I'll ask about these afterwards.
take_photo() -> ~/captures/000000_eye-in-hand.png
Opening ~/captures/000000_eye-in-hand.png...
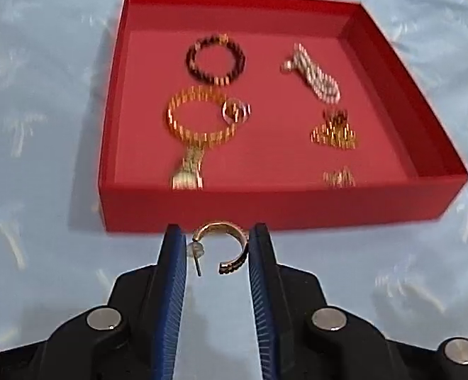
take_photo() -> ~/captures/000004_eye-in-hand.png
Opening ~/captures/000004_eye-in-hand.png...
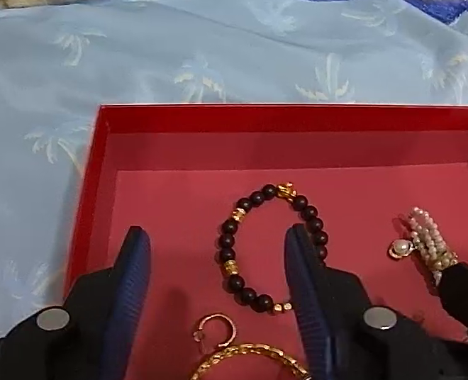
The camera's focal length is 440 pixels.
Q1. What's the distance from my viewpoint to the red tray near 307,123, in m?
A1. From where the picture was taken, the red tray near 307,123 is about 0.221 metres away.

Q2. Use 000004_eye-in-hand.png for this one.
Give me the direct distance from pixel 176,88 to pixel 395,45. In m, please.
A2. The distance of pixel 176,88 from pixel 395,45 is about 0.157 metres.

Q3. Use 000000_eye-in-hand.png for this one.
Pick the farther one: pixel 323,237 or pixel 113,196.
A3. Of pixel 323,237 and pixel 113,196, the one farther from the camera is pixel 323,237.

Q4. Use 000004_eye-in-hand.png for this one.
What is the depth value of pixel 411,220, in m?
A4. The camera sees pixel 411,220 at a depth of 0.222 metres.

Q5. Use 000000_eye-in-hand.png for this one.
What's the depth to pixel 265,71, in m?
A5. From where the picture was taken, pixel 265,71 is about 0.392 metres away.

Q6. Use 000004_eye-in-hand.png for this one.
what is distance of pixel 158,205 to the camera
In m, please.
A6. Pixel 158,205 lies at roughly 0.227 metres from the camera.

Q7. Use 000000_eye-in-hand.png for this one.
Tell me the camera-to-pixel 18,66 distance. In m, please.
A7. Pixel 18,66 sits 0.346 metres from the camera.

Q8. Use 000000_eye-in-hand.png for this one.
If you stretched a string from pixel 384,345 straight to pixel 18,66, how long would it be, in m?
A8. In the real scene, pixel 384,345 and pixel 18,66 are separated by 0.376 metres, point to point.

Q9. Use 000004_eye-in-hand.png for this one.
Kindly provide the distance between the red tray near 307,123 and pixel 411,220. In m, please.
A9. The vector from the red tray near 307,123 to pixel 411,220 has a length of 0.077 metres.

